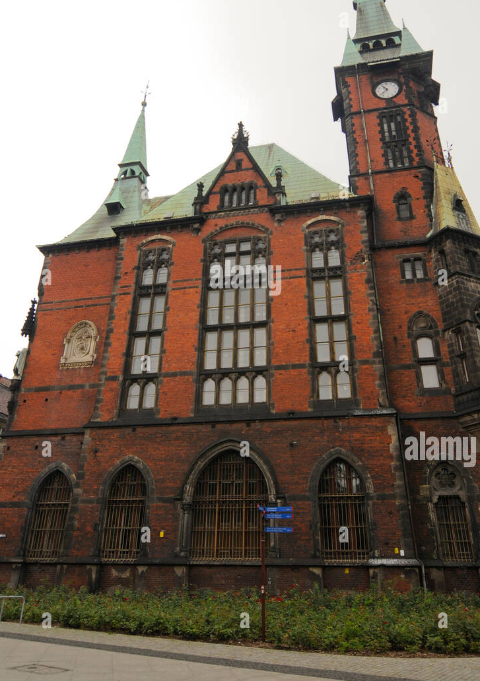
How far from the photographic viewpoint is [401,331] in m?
22.9

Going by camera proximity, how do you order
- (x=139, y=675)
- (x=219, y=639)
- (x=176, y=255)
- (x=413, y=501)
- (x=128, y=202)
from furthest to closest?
(x=128, y=202)
(x=176, y=255)
(x=413, y=501)
(x=219, y=639)
(x=139, y=675)

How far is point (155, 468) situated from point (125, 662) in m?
11.4

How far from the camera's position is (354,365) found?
21.4m

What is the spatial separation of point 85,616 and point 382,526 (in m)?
9.86

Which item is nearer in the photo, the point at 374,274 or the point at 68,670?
the point at 68,670

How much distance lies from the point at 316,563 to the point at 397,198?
1715 centimetres

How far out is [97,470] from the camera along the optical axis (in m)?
22.0

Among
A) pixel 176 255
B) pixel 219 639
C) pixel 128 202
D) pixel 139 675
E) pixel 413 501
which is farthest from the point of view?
pixel 128 202

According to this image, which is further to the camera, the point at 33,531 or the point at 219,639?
the point at 33,531

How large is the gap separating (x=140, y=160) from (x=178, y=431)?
20167mm

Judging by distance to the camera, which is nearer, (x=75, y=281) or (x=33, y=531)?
(x=33, y=531)

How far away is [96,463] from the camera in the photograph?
72.7 feet

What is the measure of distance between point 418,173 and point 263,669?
77.0ft

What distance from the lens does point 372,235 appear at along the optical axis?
83.0ft

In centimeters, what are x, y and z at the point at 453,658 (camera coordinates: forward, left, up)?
(1154, -443, -657)

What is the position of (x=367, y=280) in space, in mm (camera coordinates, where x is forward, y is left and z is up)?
(22704, -5395, 2574)

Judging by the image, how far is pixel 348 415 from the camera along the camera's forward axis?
20377 mm

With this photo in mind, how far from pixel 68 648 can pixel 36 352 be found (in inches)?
662

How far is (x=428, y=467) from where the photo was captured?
67.9 feet

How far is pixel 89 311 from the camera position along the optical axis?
26.6 m

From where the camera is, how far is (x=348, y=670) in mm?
9914

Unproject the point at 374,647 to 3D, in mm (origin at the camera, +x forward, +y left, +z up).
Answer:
(12250, -2959, -6723)
